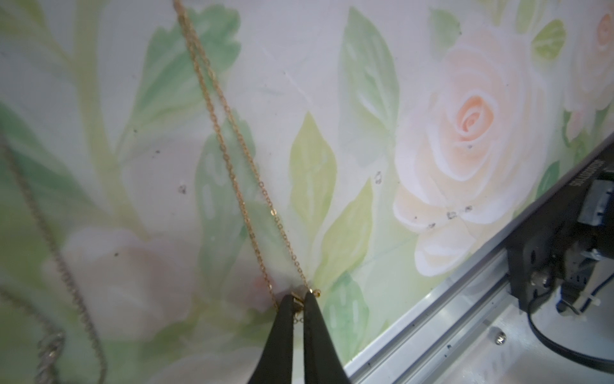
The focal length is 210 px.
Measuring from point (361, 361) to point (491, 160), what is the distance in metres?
0.139

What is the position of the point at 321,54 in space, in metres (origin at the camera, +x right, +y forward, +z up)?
(0.008, 0.086, 0.049)

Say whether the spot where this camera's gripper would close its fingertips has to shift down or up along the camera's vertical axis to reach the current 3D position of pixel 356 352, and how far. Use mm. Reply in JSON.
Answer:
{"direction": "down", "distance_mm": 36}

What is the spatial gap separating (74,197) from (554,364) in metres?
0.398

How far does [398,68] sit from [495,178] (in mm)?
102

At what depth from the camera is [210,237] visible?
0.266 feet

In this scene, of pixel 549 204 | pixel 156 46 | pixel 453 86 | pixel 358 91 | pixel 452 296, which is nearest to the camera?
pixel 156 46

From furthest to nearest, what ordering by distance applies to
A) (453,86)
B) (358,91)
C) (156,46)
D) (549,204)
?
(549,204) > (453,86) > (358,91) > (156,46)

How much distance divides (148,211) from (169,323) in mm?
41

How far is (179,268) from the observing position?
0.259ft

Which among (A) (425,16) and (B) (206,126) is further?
(A) (425,16)

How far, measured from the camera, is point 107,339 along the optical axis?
0.074 metres

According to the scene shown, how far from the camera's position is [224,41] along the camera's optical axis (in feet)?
0.240

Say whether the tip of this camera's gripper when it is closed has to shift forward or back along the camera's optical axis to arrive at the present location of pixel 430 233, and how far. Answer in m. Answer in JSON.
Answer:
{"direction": "forward", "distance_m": 0.030}

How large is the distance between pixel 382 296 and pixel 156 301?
108 millimetres

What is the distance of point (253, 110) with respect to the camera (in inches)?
3.15

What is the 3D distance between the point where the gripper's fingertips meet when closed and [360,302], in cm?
3.7

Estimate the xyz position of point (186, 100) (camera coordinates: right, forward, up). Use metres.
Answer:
(-0.038, 0.072, 0.027)

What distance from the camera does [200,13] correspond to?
70 mm

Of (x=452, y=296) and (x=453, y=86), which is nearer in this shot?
(x=453, y=86)

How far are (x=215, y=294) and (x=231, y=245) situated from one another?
0.019m

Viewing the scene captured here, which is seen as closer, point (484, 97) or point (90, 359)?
point (90, 359)

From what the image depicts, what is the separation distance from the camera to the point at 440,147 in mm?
117

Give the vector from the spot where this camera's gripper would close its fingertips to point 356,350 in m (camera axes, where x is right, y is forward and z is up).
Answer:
(0.031, 0.023, -0.034)

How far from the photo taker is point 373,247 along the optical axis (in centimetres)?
11.1

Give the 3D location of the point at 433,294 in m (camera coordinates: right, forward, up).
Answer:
(0.085, 0.137, -0.065)

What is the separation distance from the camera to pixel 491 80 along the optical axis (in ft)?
0.408
